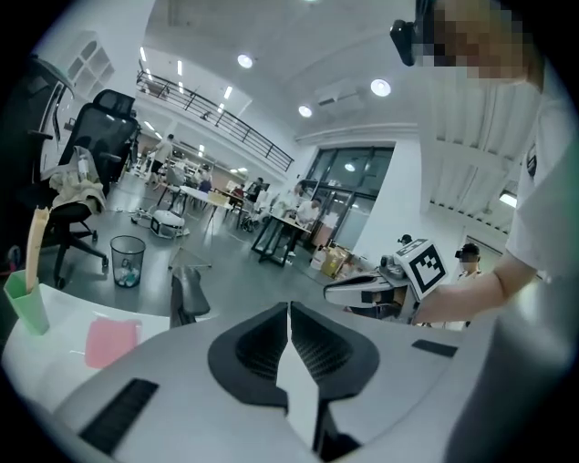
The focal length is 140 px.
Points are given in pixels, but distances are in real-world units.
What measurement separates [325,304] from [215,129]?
6075 mm

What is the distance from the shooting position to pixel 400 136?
9.629 feet

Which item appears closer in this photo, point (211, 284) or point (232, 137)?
point (211, 284)

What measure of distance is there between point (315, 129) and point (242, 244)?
5.795 meters

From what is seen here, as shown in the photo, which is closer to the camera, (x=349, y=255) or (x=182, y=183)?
(x=182, y=183)

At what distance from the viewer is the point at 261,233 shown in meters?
2.320

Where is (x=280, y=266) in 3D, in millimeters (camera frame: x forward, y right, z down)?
(2272, -154, 594)

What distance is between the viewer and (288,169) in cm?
647.9

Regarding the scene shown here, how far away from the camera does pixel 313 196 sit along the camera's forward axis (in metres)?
5.342

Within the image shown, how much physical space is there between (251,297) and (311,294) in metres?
0.943

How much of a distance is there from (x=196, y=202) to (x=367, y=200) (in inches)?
197.51

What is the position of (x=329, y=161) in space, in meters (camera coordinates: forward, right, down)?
(5.215, 1.657, -2.896)

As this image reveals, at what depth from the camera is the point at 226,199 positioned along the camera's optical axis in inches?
45.16

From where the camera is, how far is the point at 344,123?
415.3 cm

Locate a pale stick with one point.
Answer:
(34, 246)

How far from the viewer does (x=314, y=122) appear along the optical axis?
15.849ft

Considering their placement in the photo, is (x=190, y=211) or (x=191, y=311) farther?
(x=190, y=211)

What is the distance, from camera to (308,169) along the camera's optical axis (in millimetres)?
5760
